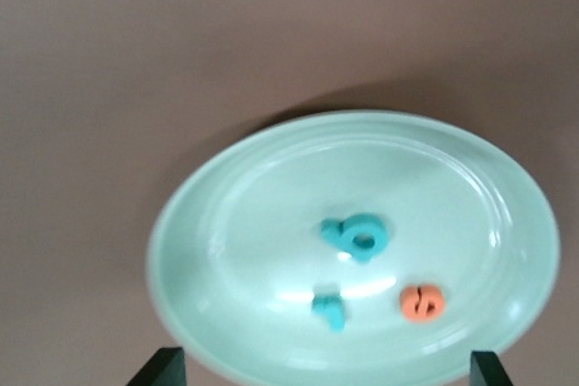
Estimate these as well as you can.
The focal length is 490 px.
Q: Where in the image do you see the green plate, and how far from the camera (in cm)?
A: (x=235, y=245), 25 centimeters
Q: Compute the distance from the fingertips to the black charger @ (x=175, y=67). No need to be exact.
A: I can't answer that: there isn't a black charger in the photo.
